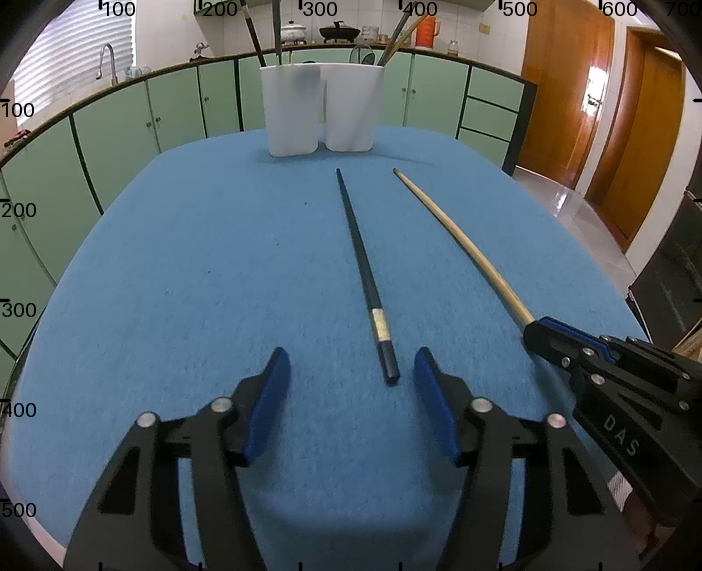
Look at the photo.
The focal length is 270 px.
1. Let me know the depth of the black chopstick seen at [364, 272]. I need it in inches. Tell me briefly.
Roughly 6.5 in.
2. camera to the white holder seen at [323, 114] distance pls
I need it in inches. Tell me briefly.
11.6 in or so.
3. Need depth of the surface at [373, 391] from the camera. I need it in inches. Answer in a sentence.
It's roughly 4.7 in from the lens.
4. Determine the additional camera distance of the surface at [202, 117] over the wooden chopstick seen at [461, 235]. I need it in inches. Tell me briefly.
By about 45.1 in.
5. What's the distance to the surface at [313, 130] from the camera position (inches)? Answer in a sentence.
That's 11.8 in.
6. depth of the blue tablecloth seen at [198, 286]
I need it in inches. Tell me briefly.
6.2 in.
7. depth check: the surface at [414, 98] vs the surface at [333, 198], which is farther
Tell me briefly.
The surface at [414, 98], I'd say.
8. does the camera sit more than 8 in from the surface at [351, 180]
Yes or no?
Yes
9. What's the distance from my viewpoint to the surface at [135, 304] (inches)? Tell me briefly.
Roughly 5.6 in.
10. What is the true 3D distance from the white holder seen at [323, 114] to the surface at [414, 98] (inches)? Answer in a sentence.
My estimate is 61.8 in.
